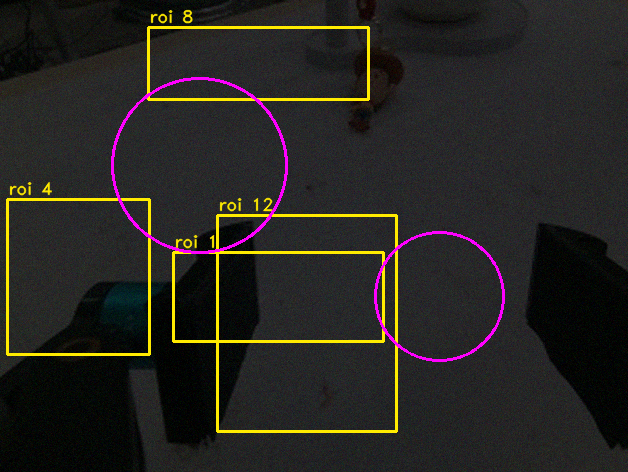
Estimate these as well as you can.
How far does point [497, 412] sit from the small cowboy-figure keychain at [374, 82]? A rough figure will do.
25 centimeters
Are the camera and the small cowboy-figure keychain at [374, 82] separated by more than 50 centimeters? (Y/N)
N
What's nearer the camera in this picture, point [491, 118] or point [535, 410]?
point [535, 410]
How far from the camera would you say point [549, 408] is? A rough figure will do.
19 centimeters
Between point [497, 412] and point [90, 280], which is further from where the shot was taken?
point [90, 280]
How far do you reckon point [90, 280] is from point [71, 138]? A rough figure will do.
14 centimeters
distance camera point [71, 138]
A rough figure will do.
34 centimeters
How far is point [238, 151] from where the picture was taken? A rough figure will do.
32 centimeters
